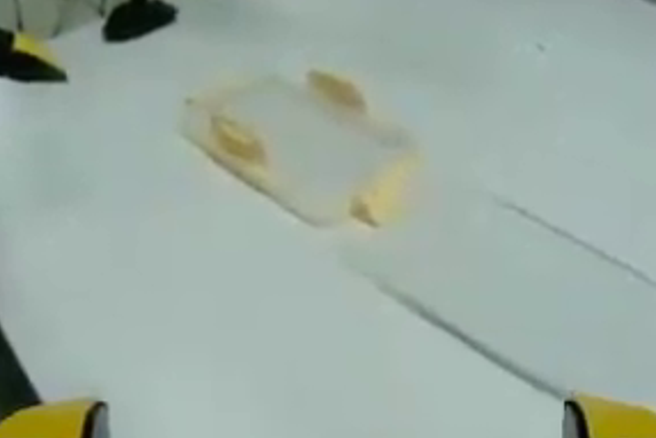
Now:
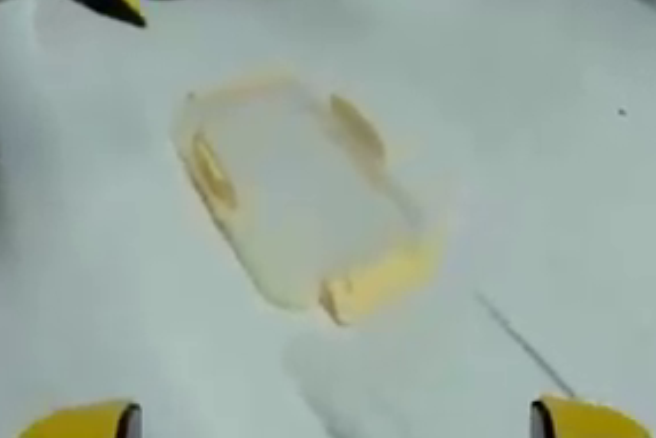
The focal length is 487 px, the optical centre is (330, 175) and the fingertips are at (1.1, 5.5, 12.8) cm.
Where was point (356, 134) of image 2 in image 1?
[336, 97]
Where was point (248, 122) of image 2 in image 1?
[245, 109]
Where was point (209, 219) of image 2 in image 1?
[237, 180]
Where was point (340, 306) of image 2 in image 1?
[373, 211]
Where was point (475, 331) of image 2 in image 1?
[483, 211]
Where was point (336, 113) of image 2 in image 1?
[315, 86]
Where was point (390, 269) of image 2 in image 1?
[402, 177]
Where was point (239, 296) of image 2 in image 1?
[282, 226]
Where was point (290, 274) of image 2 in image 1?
[322, 200]
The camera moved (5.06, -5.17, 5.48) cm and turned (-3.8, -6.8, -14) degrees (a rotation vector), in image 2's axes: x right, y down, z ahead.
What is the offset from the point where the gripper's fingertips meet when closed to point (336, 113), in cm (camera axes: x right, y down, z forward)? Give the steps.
In image 1: (315, 86)
Lens distortion: small
With the camera's turn undone = (315, 86) rotated by (3.8, 6.8, 14) degrees = (399, 58)
Shift in x = 399 - 336 = 63 px
Pixels from centre = 399 - 330 = 69 px
Depth = (focal length * move right - pixels from centre * move ahead) / shift = (487 * 5.06 - 69 * 5.48) / 63 = (2464.22 - 378.12) / 63 = 2086.1 / 63 = 33.1 cm
Right of the camera = (x - centre x) * depth / focal length = (336 - 330) * 33.1 / 487 = 0.4 cm
Down from the camera = (y - centre y) * depth / focal length = (113 - 175) * 33.1 / 487 = -4.2 cm
From the fingertips = (right, down, depth) - fingertips = (0.4, -4.2, 33.1) - (1.1, 5.5, 12.8) = (-0.7, -9.7, 20.3) cm
Between the fingers? no
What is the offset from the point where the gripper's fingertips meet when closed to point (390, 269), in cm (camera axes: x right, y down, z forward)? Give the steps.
In image 1: (402, 177)
Lens distortion: small
With the camera's turn undone = (402, 177) rotated by (3.8, 6.8, 14) degrees = (463, 170)
Shift in y = 170 - 269 = -99 px
Pixels from centre = 170 - 175 = -5 px
Depth = (focal length * move down - pixels from centre * move ahead) / shift = (487 * (-5.17) - (-5) * 5.48) / (-99) = (-2517.79 - (-27.4)) / (-99) = -2490.39 / (-99) = 25.2 cm
Right of the camera = (x - centre x) * depth / focal length = (390 - 330) * 25.2 / 487 = 3.1 cm
Down from the camera = (y - centre y) * depth / focal length = (269 - 175) * 25.2 / 487 = 4.9 cm
From the fingertips = (right, down, depth) - fingertips = (3.1, 4.9, 25.2) - (1.1, 5.5, 12.8) = (2.0, -0.6, 12.4) cm
Between the fingers? no
